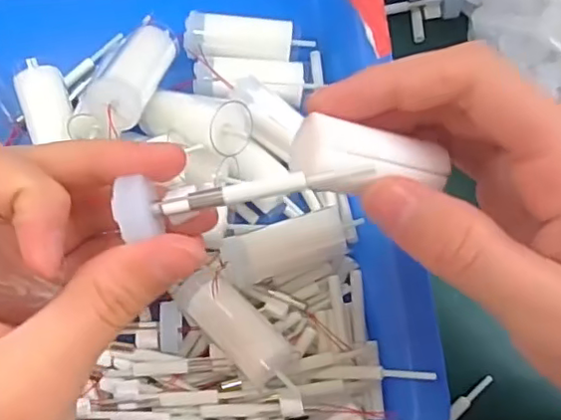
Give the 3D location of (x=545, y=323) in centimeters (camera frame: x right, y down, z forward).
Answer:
(6.4, 2.8, 14.6)

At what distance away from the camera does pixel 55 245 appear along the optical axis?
14.5cm

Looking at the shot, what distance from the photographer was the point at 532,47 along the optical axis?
26.4cm

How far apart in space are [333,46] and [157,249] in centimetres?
17.8

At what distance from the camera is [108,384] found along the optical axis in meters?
0.227

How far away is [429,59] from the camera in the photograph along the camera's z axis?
0.155 metres

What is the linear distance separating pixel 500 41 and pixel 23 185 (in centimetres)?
21.6

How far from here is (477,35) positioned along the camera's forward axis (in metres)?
0.284

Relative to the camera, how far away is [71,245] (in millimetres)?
165

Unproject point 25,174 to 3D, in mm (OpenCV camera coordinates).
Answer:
(-62, -9, 144)

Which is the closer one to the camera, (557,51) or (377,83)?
(377,83)

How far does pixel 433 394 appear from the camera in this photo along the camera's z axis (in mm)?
218

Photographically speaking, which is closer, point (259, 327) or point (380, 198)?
point (380, 198)

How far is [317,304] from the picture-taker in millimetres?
249

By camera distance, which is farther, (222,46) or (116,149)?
(222,46)

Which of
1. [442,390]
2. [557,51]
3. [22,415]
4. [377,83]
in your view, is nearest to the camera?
[22,415]

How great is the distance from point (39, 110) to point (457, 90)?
17.4 cm

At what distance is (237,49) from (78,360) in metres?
0.173

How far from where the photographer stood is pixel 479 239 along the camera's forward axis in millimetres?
153

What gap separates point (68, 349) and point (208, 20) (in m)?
0.177

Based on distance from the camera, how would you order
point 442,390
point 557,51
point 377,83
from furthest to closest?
point 557,51
point 442,390
point 377,83

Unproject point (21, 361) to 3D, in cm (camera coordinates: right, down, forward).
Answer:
(-6.2, 3.6, 13.9)

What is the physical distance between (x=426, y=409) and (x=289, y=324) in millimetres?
62
